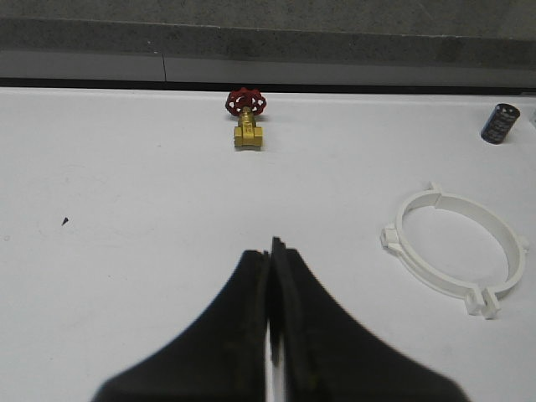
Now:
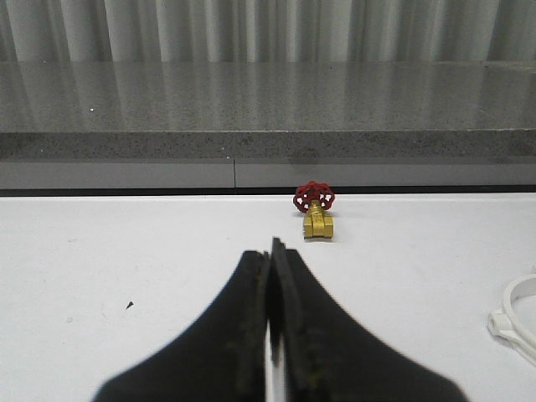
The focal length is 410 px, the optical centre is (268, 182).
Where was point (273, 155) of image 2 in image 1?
[205, 51]
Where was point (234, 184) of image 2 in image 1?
[164, 78]
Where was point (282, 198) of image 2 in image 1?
[213, 96]
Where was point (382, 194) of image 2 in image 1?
[314, 94]
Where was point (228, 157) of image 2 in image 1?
[155, 51]
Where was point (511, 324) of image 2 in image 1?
[398, 239]
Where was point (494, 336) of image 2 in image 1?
[384, 246]
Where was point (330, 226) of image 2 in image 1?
[259, 137]
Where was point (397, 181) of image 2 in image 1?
[329, 80]
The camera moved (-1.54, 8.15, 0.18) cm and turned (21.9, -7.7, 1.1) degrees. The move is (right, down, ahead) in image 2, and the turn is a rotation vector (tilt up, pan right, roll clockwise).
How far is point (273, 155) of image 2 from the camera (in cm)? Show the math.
Match in image 1: (205, 51)
Lens distortion: small
Corrected for the turn = (205, 51) rotated by (-21.9, 7.7, -1.1) degrees = (262, 213)
Parallax in y = 213 - 155 = 58 px
Pixels from centre = 213 - 182 = 31 px
Depth = (focal length × move down - pixels from centre × move ahead) / parallax = (410 × 8.15 - 31 × 0.18) / 58 = (3341.5 - 5.58) / 58 = 3335.92 / 58 = 57.5 cm
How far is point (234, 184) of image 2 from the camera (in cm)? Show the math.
Match in image 1: (164, 78)
Lens distortion: small
Corrected for the turn = (164, 78) rotated by (-21.9, 7.7, -1.1) degrees = (223, 239)
Parallax in y = 239 - 184 = 55 px
Pixels from centre = 239 - 182 = 57 px
Depth = (focal length × move down - pixels from centre × move ahead) / parallax = (410 × 8.15 - 57 × 0.18) / 55 = (3341.5 - 10.26) / 55 = 3331.24 / 55 = 60.6 cm
